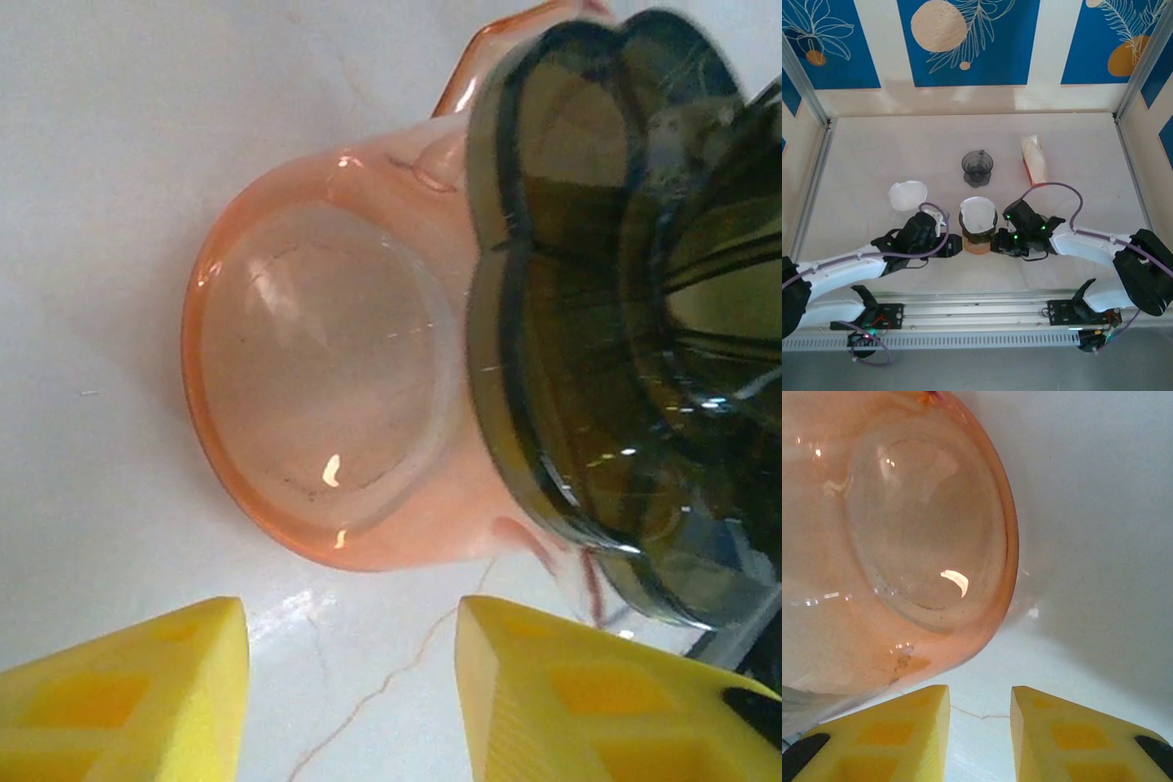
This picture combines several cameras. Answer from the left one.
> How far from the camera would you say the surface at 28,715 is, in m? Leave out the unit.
0.059
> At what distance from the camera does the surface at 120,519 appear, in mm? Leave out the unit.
131
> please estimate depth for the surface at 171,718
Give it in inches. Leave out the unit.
2.3
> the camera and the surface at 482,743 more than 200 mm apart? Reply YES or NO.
NO
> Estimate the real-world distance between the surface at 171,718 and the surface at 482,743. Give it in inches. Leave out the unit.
1.6
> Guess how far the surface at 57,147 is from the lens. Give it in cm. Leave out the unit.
13.0
